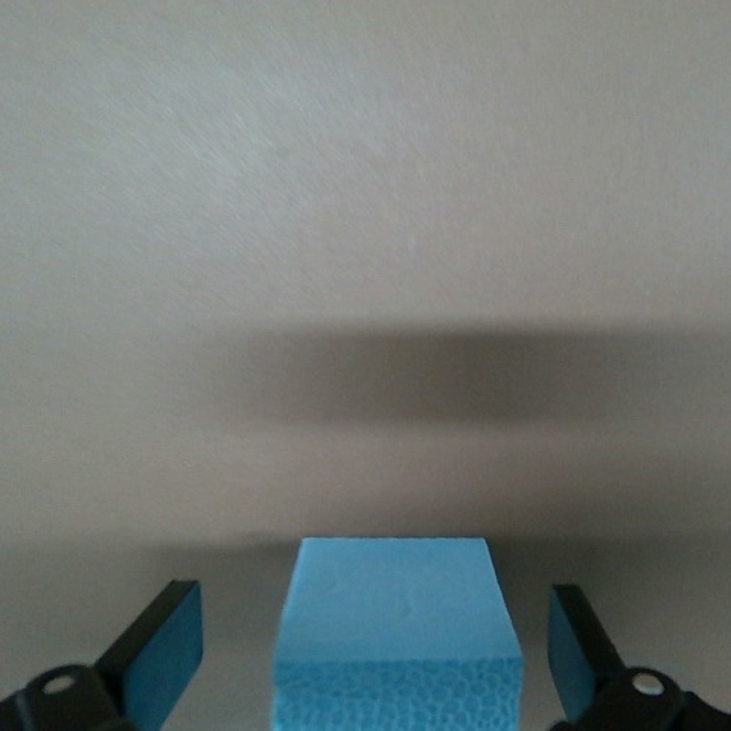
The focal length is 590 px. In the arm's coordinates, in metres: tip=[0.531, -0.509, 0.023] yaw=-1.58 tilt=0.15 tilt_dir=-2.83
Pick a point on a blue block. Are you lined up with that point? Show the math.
Blue block: at (393, 628)
Spot straight below the gripper: (377, 595)
Gap right in the image ≈ 0.005 m
Gap up in the image ≈ 0.004 m
Image right, in the arm's axes = (cos(yaw), sin(yaw)) = (cos(-1.58), sin(-1.58)) = (-0.009, -1.000)
Image up, in the arm's axes = (-sin(yaw), cos(yaw)) = (1.000, -0.009)
Move = gap right * image right + gap up * image up = 0.005 * (-0.009, -1.000) + 0.004 * (1.000, -0.009) = (0.004, -0.005) m
Target = tip + move = (0.531, -0.509) + (0.004, -0.005) = (0.535, -0.514) m
Distance to move = sqrt(0.004^2 + (-0.005)^2) = 0.006 m
Lined up (within 0.02 m)? 0.006 < 0.02, so yes
